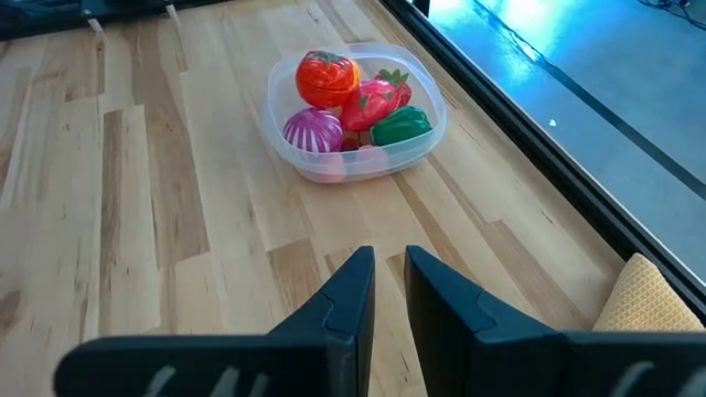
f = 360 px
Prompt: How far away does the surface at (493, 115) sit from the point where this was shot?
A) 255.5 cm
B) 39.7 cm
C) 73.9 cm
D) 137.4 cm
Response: B

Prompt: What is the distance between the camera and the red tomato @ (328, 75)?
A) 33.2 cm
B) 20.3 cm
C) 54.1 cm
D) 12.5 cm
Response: A

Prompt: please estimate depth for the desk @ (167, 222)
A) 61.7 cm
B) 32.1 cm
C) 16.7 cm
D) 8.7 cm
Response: B

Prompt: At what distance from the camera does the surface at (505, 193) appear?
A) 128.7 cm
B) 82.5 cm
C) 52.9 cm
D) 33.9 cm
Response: D

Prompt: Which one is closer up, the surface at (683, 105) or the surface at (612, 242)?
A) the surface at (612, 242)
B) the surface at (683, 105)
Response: A

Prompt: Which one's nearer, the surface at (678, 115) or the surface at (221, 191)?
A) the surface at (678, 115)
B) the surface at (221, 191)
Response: B

